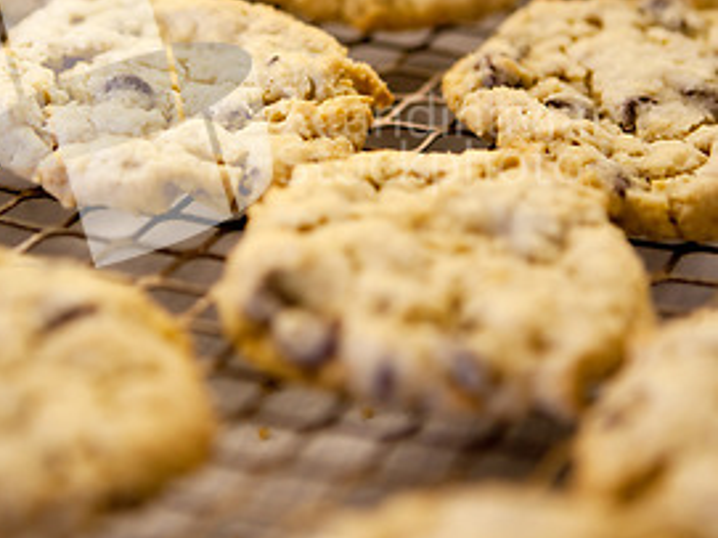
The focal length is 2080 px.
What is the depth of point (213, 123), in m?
0.367
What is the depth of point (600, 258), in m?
0.331
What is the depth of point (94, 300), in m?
0.320
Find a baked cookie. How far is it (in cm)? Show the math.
Pixel: (438, 284)
Endpoints: (226, 269), (645, 300)
Size in the image = √((645 − 226)² + (300 − 269)²) = 420 px
Physical size ≈ 6.5 cm
Distance from the camera = focal length × physical size ÷ size in the image = 2080 × 6.5 ÷ 420 = 32.2 cm
